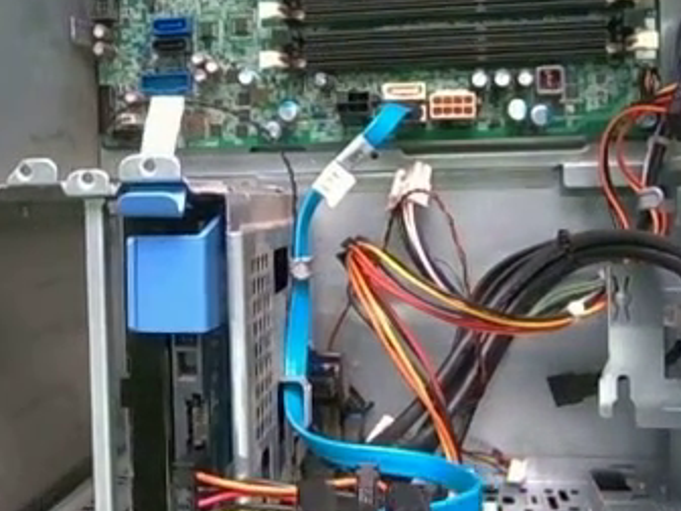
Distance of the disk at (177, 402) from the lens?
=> 0.22 m
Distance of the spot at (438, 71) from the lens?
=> 0.34 m
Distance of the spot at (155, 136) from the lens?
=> 0.29 m
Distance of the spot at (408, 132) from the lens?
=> 0.34 m
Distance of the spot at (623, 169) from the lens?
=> 0.32 m
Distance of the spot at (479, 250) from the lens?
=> 0.35 m
